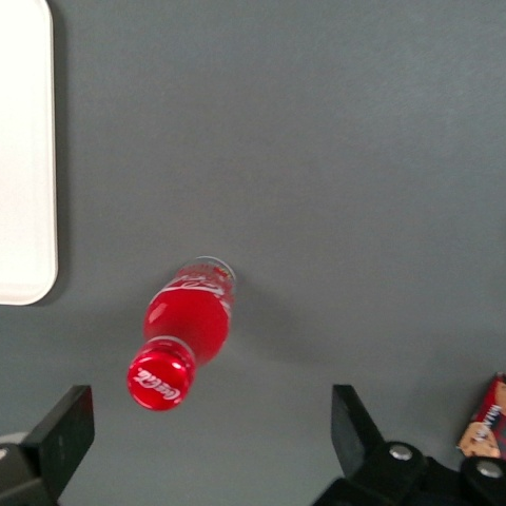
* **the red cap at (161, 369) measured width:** 30 mm
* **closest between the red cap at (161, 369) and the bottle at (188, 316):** The red cap
